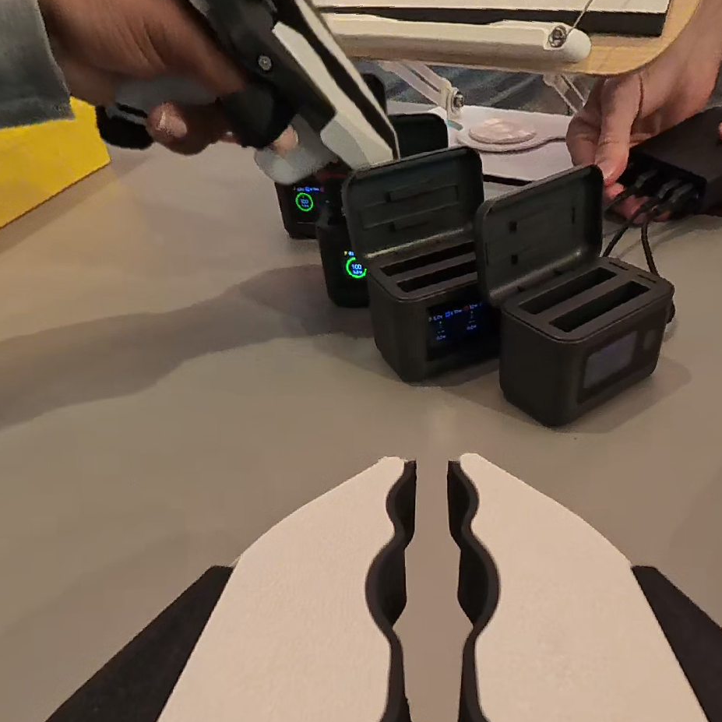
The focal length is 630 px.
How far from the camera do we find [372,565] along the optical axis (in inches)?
3.59

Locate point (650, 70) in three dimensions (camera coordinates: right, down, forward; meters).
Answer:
(0.198, -0.186, 0.459)

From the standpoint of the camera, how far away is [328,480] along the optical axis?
0.28 meters

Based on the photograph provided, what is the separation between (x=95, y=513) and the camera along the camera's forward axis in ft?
0.94

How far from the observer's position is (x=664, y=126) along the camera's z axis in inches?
19.29

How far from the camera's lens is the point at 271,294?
44.2 centimetres

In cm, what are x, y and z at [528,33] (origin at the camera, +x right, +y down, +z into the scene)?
(11.2, -20.1, 45.5)

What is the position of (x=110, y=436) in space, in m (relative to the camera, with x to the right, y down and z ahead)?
(-0.124, 0.043, 0.332)

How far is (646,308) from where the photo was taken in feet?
0.92

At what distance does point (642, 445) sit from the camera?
0.899 feet

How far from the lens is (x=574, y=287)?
307mm

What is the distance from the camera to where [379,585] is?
9.0 cm
